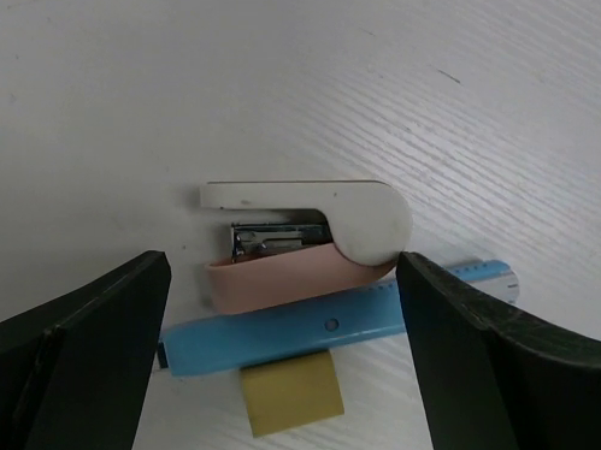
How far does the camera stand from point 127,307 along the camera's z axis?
0.114m

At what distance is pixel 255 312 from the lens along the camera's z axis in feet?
0.526

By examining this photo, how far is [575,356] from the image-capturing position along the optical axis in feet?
0.218

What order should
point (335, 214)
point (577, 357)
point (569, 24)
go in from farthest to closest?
point (569, 24), point (335, 214), point (577, 357)

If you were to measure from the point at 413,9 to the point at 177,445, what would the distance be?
0.586 ft

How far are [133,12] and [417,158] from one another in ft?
0.369

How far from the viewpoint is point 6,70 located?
155 mm

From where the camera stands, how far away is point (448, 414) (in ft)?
0.334

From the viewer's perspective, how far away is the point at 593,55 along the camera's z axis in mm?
178

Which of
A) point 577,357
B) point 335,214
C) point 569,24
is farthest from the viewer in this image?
point 569,24

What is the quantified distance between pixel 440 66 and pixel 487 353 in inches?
4.87

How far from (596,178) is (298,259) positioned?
123mm

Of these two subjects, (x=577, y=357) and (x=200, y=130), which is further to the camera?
(x=200, y=130)

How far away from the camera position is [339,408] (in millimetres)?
162

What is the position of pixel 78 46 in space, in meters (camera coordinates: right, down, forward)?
(-0.076, -0.061, 0.158)

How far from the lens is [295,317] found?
0.161 meters

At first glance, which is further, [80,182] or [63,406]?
[80,182]

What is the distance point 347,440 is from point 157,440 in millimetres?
68

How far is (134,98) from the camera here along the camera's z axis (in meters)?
0.160

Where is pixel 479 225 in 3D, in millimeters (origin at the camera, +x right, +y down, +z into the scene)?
(67, 0, 176)

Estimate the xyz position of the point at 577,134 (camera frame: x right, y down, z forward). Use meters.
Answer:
(0.106, -0.035, 0.179)

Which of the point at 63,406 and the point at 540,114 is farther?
the point at 540,114

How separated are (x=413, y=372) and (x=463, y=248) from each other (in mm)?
49
